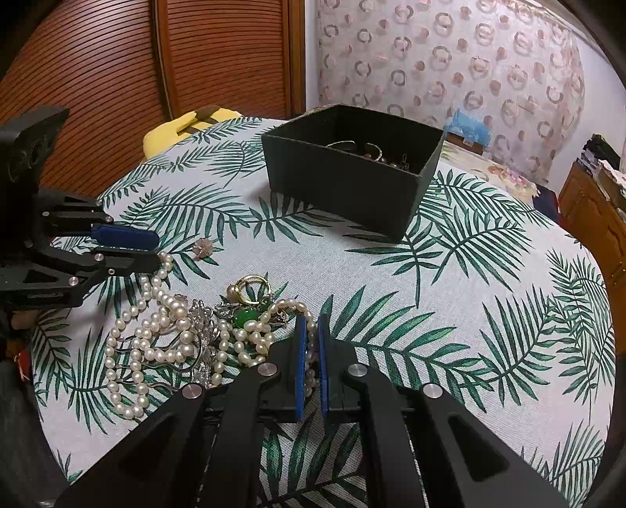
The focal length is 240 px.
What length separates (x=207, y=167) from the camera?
25.8cm

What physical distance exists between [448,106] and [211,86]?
1.696 meters

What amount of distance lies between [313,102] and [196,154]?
2211 millimetres

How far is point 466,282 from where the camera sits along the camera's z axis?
143 mm

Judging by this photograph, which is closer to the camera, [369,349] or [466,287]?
[369,349]

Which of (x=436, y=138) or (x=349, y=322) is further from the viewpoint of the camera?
(x=436, y=138)

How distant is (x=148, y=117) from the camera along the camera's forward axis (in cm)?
61.0

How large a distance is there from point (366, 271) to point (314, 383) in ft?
0.254

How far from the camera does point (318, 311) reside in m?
0.137

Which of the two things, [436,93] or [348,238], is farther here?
[436,93]

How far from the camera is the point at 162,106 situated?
630 millimetres

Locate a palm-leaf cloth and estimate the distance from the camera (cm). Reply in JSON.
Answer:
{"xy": [450, 274], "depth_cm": 14.9}

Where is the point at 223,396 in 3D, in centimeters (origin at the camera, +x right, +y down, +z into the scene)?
(-3.0, 4.6, 7.0)

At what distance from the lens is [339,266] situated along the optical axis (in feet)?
0.514

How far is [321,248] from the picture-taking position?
0.167 meters

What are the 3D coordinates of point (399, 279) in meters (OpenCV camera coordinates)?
(0.056, 0.010, 0.148)

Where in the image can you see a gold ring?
[253, 288]

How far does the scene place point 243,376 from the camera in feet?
0.243

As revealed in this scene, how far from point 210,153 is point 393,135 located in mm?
237
